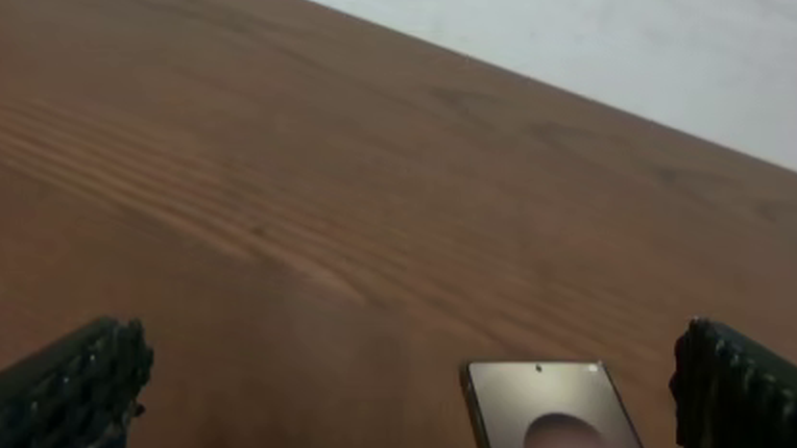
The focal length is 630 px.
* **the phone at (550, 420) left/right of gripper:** right
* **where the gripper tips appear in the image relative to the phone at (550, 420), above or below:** above
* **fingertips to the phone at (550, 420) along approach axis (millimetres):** 124
